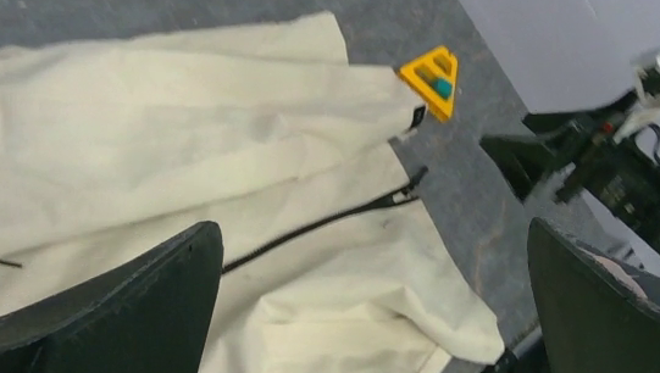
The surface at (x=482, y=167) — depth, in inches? Close to 28.9 inches.
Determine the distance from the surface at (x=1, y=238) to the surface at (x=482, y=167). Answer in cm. roughly 57.1 centimetres
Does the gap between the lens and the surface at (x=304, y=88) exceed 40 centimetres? yes
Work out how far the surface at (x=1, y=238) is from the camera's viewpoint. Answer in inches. Approximately 14.2 inches.
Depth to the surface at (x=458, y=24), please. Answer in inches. 34.3 inches from the camera.
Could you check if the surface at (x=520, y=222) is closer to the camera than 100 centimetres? yes
